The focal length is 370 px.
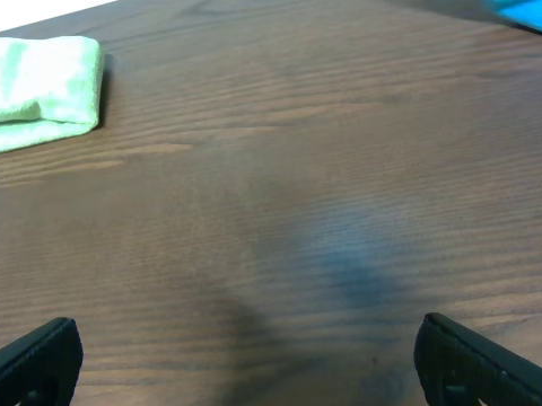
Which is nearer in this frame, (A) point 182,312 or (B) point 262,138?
(A) point 182,312

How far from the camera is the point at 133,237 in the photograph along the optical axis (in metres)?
0.261

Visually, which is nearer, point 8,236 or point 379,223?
point 379,223

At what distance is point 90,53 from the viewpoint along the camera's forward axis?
1.173 ft

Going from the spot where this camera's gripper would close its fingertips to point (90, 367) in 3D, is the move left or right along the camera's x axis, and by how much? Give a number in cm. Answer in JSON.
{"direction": "left", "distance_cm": 9.8}

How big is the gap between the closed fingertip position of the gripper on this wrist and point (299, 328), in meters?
0.122

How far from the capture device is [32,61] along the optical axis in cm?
34.8

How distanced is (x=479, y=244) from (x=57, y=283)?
0.275m

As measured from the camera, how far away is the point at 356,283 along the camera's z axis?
220mm

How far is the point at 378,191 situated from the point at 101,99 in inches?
11.56

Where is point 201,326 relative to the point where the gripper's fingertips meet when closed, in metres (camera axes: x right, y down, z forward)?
(-0.033, 0.040, 0.120)

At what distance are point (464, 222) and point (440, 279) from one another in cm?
4.3

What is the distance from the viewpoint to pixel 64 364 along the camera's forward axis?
8.9cm

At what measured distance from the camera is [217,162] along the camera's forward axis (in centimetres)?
29.3

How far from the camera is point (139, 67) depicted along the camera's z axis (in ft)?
1.303

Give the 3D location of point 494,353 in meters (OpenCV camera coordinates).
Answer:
(0.042, 0.028, 0.072)

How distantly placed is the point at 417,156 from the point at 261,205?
117 millimetres

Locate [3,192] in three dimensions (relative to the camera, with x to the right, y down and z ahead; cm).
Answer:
(-23.9, -1.0, 30.7)

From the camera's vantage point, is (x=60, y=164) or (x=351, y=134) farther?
(x=60, y=164)

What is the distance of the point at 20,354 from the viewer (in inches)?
2.84

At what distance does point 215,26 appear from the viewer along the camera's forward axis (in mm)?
426

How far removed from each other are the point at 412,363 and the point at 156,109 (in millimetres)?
295

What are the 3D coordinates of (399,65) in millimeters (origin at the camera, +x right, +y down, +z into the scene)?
(113, -122, 334)

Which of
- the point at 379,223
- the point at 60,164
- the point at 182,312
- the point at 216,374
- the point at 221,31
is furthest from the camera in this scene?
the point at 221,31

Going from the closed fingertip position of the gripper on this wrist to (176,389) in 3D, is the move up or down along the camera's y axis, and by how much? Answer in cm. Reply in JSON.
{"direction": "down", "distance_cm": 6.8}

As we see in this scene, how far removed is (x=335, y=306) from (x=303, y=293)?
20 millimetres

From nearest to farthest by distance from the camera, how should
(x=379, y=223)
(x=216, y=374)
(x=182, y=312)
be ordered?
1. (x=216, y=374)
2. (x=182, y=312)
3. (x=379, y=223)
